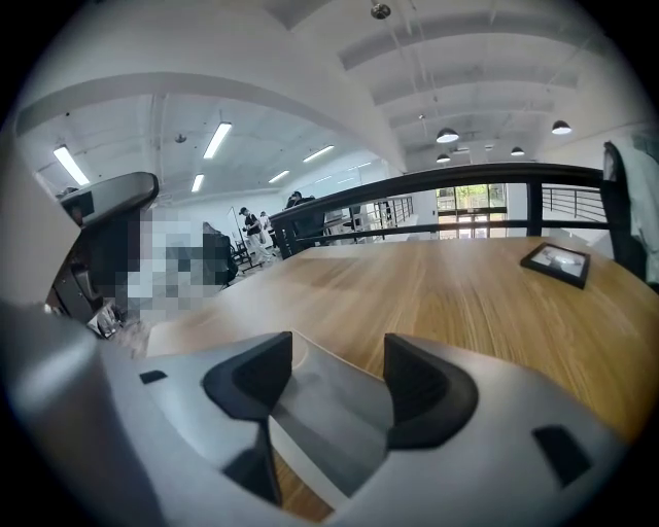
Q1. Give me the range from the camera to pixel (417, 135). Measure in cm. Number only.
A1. 407.3

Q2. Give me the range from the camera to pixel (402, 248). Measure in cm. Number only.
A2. 52.8

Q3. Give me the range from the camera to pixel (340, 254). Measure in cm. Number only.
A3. 63.1

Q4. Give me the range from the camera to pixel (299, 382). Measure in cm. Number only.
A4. 14.3

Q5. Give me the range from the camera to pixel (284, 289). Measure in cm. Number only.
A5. 41.1

